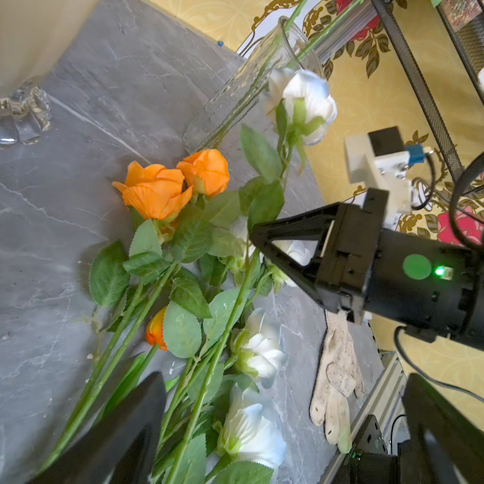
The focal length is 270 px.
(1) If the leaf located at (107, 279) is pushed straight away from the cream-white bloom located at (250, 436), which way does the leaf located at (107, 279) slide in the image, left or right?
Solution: left
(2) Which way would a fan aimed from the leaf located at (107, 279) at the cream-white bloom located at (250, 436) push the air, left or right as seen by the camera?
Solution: right
